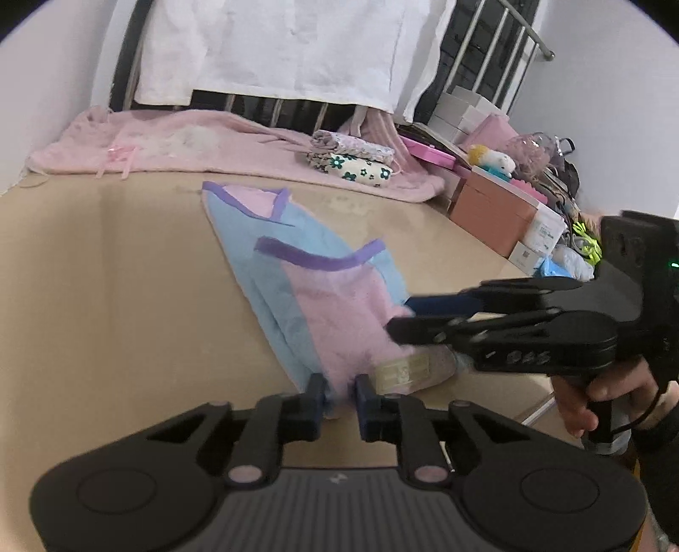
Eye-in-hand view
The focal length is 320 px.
Input: please estimate depth for the surface at 126,365
Answer in m.
Output: 0.149
Input: Locate the pink blanket and estimate the distance from the camera (m).
Output: 178,145, 0.454m
